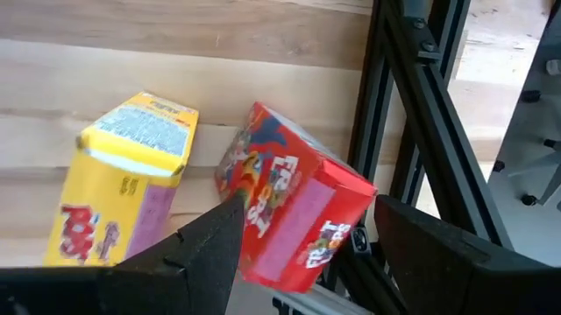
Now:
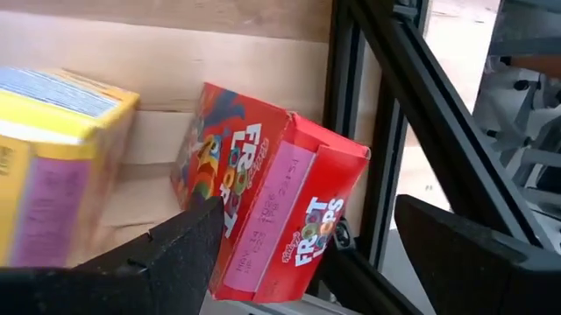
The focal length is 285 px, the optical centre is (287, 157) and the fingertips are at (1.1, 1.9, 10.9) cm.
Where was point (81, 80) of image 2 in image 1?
[161, 106]
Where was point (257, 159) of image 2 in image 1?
[291, 185]
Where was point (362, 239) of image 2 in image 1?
[378, 245]
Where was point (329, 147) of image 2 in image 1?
[344, 186]
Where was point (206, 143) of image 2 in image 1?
[250, 156]
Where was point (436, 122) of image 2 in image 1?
[441, 163]
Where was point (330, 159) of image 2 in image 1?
[344, 195]
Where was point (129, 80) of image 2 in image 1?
[192, 99]
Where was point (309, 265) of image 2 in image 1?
[317, 269]
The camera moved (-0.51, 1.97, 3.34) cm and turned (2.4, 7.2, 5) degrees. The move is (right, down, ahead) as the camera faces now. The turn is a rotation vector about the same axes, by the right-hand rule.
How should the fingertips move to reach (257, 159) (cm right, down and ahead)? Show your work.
Match in image 1: (291, 185)
Lens distortion: small
Corrected for the turn = (291, 185) rotated by (-2.4, -7.2, -5) degrees = (258, 198)
Parallax in y = 198 - 159 = 39 px
Pixels from centre = 198 - 157 = 41 px
Depth = (focal length × move down - pixels from centre × move ahead) / parallax = (285 × 1.97 - 41 × 3.34) / 39 = (561.45 - 136.94) / 39 = 424.51 / 39 = 10.9 cm
Right of the camera = (x - centre x) × depth / focal length = (257 - 287) × 10.9 / 285 = -1.1 cm
Down from the camera = (y - centre y) × depth / focal length = (159 - 157) × 10.9 / 285 = 0.1 cm
From the fingertips = (right, down, depth) - fingertips = (-1.1, 0.1, 10.9) - (1.1, 1.9, 10.9) = (-2.2, -1.8, 0.0) cm
Between the fingers? maybe
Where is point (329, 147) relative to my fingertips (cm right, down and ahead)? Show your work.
Match in image 1: (344, 186)
Lens distortion: small
Corrected for the turn = (344, 186) rotated by (-2.4, -7.2, -5) degrees = (310, 194)
Parallax in y = 194 - 147 = 47 px
Pixels from centre = 194 - 157 = 37 px
Depth = (focal length × move down - pixels from centre × move ahead) / parallax = (285 × 1.97 - 37 × 3.34) / 47 = (561.45 - 123.58) / 47 = 437.87 / 47 = 9.3 cm
Right of the camera = (x - centre x) × depth / focal length = (329 - 287) × 9.3 / 285 = 1.4 cm
Down from the camera = (y - centre y) × depth / focal length = (147 - 157) × 9.3 / 285 = -0.3 cm
From the fingertips = (right, down, depth) - fingertips = (1.4, -0.3, 9.3) - (1.1, 1.9, 10.9) = (0.3, -2.2, -1.6) cm
Between the fingers? no
